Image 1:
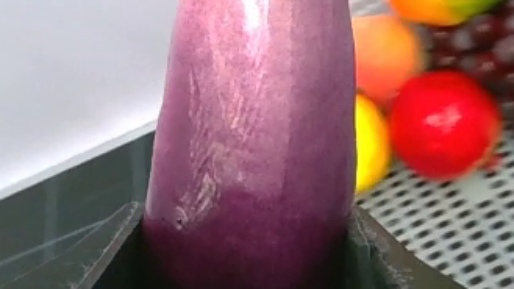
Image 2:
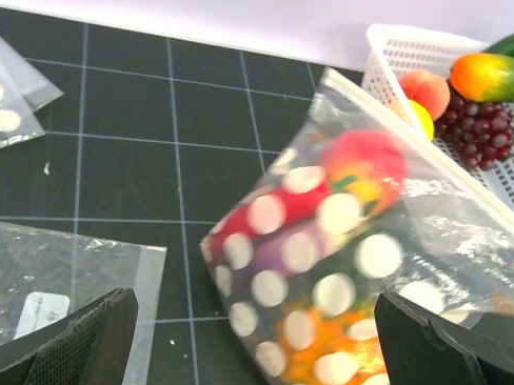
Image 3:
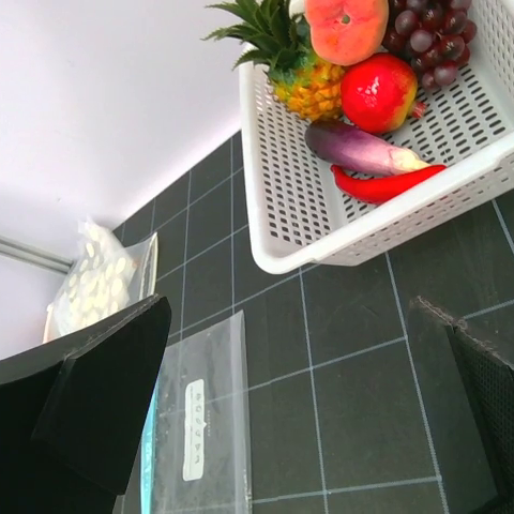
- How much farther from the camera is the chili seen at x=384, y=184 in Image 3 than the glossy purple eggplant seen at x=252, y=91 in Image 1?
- 282 millimetres
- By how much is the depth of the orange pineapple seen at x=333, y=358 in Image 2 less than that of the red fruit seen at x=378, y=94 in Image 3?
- 91 millimetres
